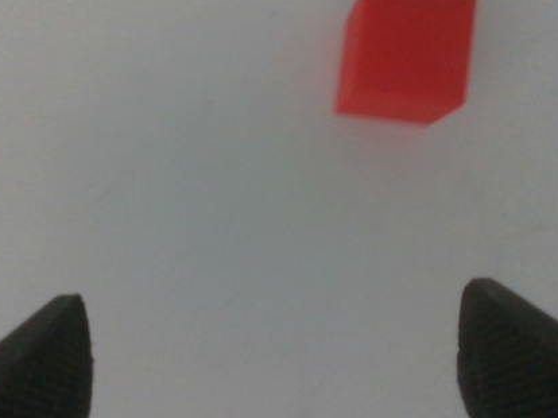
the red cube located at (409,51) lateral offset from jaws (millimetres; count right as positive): +59
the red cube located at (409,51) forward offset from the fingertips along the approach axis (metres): 0.16
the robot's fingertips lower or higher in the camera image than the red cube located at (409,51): lower
